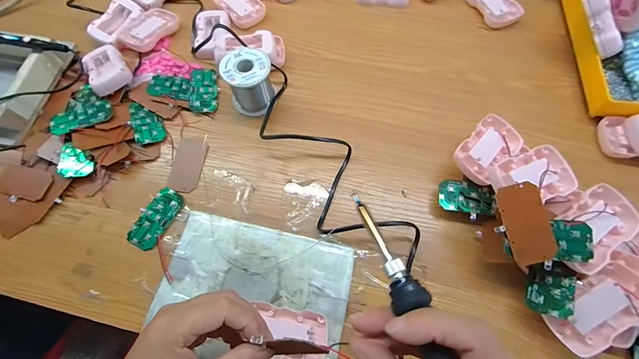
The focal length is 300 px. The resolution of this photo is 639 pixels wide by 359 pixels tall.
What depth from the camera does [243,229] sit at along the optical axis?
0.35m

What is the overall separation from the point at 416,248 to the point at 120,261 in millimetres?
337

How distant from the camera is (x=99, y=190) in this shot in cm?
38.7

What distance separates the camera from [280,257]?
33.9 centimetres

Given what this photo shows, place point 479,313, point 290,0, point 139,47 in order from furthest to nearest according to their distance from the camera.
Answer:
point 290,0 → point 139,47 → point 479,313

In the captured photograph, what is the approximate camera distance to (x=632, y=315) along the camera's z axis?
0.904ft

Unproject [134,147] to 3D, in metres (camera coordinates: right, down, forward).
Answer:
(-0.243, -0.042, 0.399)

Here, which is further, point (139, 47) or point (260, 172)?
point (139, 47)

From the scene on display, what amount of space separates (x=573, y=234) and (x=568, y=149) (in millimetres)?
165

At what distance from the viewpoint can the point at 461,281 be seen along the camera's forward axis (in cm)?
33.3

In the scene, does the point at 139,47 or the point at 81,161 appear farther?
the point at 139,47

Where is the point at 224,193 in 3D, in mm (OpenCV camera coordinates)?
(-118, 18, 378)

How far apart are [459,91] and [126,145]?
457 mm

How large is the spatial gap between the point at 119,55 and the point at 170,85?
0.10m

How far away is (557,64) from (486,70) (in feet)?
0.34

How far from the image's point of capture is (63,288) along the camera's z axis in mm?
344

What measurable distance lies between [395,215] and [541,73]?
0.999 ft

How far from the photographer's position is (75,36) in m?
0.57

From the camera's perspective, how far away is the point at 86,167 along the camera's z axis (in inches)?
15.09

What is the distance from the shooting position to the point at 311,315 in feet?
1.00

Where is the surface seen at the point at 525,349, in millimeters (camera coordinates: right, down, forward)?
(208, 172, 307)

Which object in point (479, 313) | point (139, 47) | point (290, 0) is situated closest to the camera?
point (479, 313)
